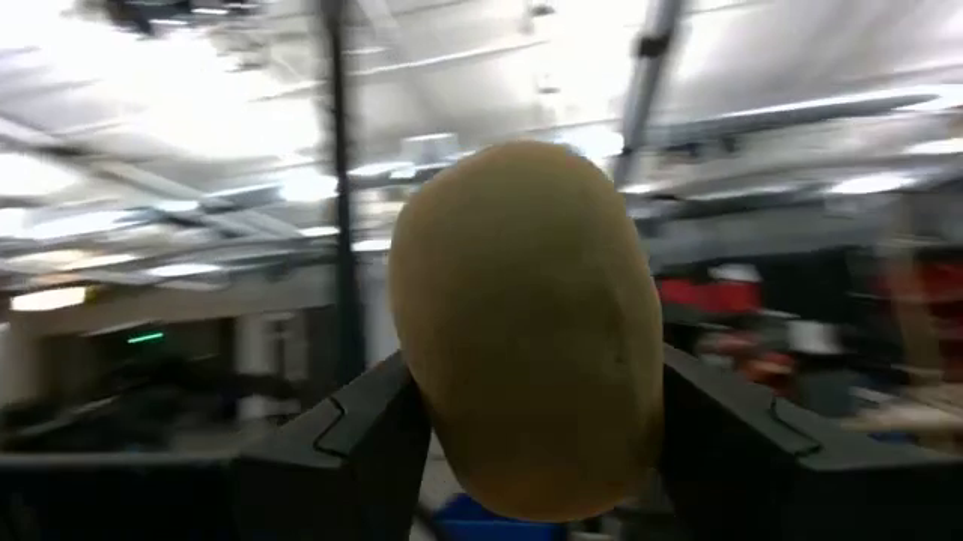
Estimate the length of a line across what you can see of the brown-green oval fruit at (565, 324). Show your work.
True size ≈ 4.3 cm
Endpoints: (410, 370), (656, 298)
Size in pixels = √((656 − 410)² + (370 − 298)²) = 256 px
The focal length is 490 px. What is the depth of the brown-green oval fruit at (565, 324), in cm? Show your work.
Depth = focal length × true size ÷ size in pixels = 490 × 4.3 ÷ 256 = 8.2 cm
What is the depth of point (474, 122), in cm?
357.3
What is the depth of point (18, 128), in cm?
315.7
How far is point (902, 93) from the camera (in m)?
3.324
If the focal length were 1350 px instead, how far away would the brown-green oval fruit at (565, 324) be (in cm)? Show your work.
Depth = focal length × true size ÷ size in pixels = 1350 × 4.3 ÷ 256 = 22.7 cm
